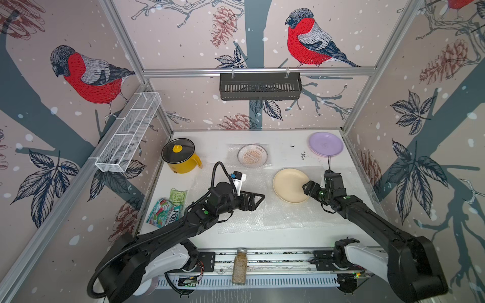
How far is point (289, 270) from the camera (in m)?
0.73
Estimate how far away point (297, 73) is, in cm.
92.3
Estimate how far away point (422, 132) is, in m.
0.68
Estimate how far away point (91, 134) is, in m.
0.70
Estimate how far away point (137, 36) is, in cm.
81.7
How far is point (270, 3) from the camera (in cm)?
76.1
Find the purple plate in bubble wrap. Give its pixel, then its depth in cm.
(324, 144), 113.9 cm
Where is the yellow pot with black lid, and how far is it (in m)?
(179, 156), 1.030 m
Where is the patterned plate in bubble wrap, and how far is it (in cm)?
(248, 155), 109.0 cm
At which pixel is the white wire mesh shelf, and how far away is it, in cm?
(117, 154), 71.8 cm
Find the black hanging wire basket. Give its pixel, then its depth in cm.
(241, 88), 108.0 cm
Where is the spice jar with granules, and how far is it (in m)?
(239, 268), 0.691 m
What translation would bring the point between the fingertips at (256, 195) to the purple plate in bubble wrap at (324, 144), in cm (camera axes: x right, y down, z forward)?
43.7, -21.7, 35.8
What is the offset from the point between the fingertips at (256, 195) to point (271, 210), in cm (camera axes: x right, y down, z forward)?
7.3, 10.0, 9.2
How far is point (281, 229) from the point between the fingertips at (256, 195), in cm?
21.0
